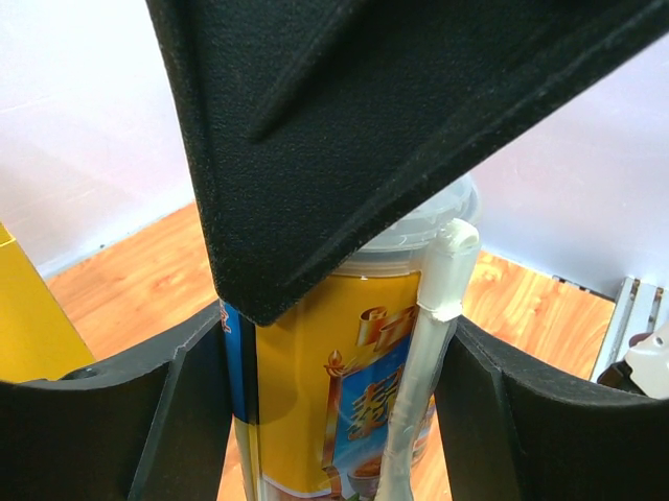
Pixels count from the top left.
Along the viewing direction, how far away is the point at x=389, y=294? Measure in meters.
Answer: Roughly 0.085 m.
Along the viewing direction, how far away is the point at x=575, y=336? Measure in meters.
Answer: Roughly 0.530 m.
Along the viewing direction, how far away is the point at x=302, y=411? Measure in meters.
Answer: Roughly 0.102 m.
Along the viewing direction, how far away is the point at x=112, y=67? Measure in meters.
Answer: Roughly 0.620 m.
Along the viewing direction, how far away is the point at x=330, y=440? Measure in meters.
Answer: Roughly 0.108 m.
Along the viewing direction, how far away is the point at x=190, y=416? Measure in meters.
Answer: Roughly 0.091 m.
